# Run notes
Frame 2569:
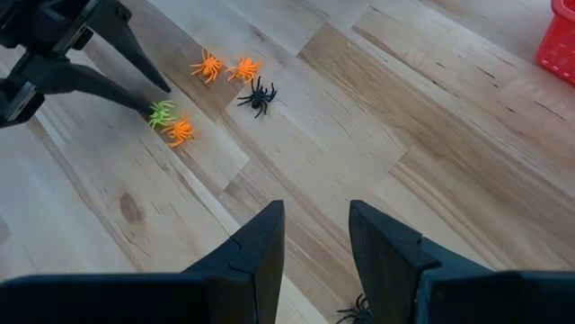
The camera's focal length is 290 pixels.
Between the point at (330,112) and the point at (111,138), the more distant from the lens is the point at (111,138).
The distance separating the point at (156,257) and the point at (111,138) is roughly 12.6 centimetres.
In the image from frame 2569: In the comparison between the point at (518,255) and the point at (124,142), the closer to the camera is the point at (518,255).
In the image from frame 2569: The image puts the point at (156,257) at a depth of 24.6 centimetres.
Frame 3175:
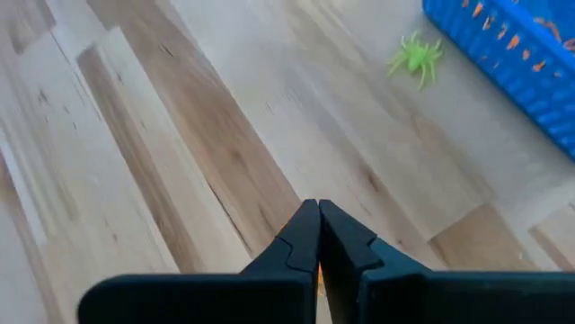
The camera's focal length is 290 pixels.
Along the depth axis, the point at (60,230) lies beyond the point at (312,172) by 3.0 centimetres.
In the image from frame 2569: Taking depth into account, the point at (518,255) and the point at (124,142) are 32.5 centimetres apart.
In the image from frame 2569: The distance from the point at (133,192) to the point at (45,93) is 10.2 centimetres.
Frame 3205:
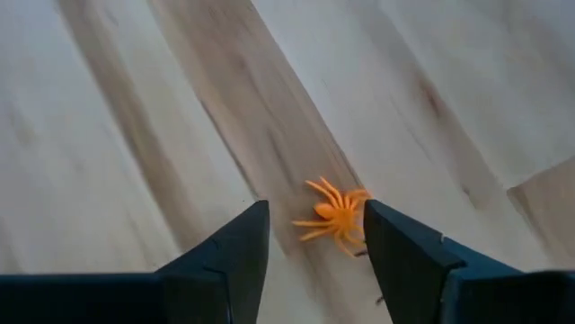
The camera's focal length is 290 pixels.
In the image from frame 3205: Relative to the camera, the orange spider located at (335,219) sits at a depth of 12.2 centimetres.
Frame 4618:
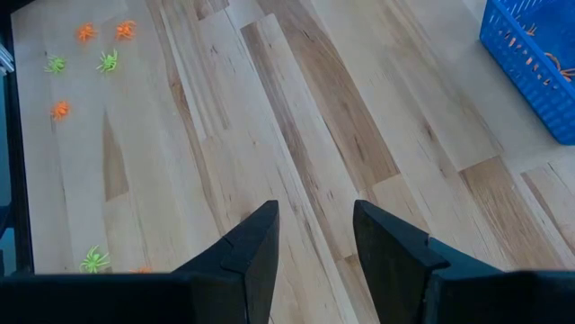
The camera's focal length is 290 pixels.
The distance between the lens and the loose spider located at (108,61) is 37.7 centimetres.
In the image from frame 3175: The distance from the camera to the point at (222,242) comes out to 17.9 centimetres.
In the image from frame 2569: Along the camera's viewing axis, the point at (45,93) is 22.1 centimetres out.
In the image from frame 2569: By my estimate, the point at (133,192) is 26.4 centimetres from the camera.
